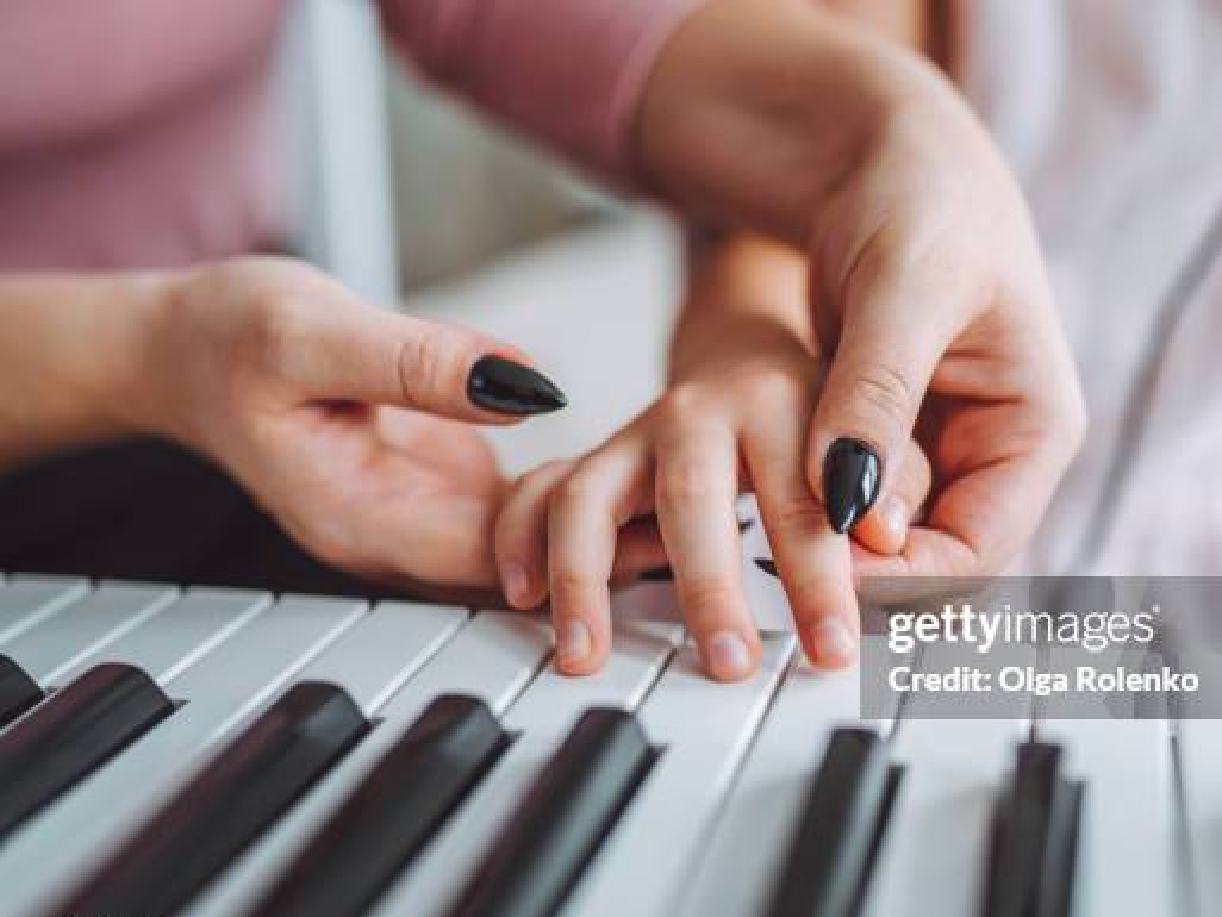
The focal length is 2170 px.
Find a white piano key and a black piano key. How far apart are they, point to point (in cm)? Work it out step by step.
White piano key: at (177, 634), depth: about 42.2 cm
Black piano key: at (222, 808), depth: about 36.1 cm
Difference in the image plane: about 3.4 cm
Depth difference = 42.2 - 36.1 = 6.1 cm
Straight-line distance = sqrt(difference in the image plane^2 + depth difference^2) = sqrt(3.4^2 + 6.1^2) = 7.0 cm
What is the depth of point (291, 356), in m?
0.438
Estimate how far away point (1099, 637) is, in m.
0.414
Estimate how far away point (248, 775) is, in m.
0.369
